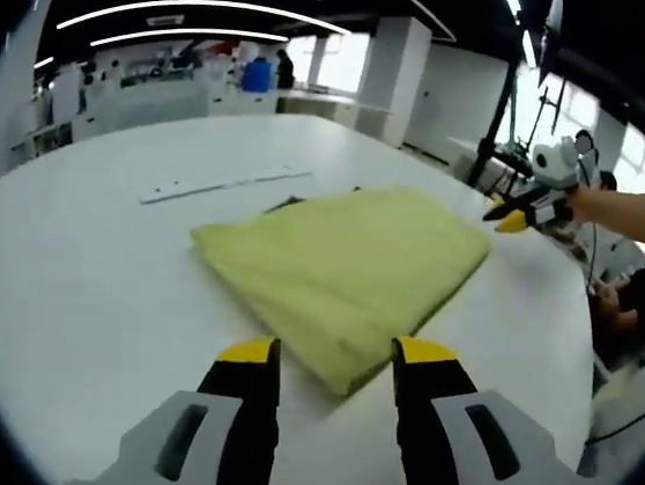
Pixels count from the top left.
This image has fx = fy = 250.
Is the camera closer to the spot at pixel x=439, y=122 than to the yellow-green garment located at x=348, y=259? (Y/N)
N
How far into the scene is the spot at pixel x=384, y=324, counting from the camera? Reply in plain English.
It's about 177 mm away.
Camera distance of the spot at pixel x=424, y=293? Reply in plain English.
About 214 mm.
